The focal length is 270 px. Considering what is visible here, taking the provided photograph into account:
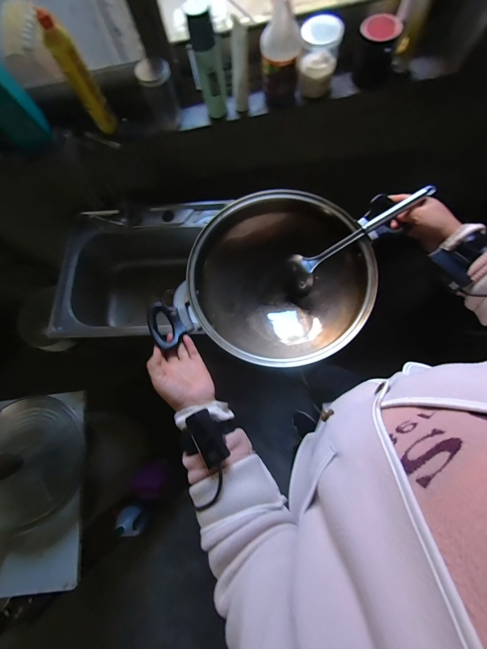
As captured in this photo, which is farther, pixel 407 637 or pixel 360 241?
pixel 360 241

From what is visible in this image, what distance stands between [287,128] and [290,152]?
0.06 meters

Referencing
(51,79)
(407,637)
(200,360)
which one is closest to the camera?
(407,637)

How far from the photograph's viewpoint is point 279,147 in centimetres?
76.8

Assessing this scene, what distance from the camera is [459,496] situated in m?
0.17

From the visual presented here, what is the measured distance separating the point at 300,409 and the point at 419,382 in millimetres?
1061

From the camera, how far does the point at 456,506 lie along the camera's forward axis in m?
0.16

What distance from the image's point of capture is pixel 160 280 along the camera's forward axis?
98.9 centimetres

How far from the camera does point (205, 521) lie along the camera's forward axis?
0.34m

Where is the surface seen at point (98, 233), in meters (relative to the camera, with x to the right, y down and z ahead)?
(-0.436, -0.274, 0.808)

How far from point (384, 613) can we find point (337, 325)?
43.8 centimetres

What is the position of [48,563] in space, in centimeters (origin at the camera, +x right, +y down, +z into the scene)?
(-52.4, 64.1, 72.2)

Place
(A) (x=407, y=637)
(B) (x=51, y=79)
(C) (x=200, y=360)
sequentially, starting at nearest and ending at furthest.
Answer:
1. (A) (x=407, y=637)
2. (C) (x=200, y=360)
3. (B) (x=51, y=79)

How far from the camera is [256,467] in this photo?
382 mm

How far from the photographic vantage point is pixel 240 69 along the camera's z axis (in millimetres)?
621

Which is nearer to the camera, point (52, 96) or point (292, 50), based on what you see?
point (292, 50)

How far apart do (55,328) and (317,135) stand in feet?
2.99

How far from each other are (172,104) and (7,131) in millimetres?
393

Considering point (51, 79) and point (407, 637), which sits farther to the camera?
point (51, 79)

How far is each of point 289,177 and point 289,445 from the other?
1.10m

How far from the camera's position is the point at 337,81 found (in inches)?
26.53

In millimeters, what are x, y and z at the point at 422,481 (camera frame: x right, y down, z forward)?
(129, 113, 194)

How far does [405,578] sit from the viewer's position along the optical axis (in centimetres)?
15.9
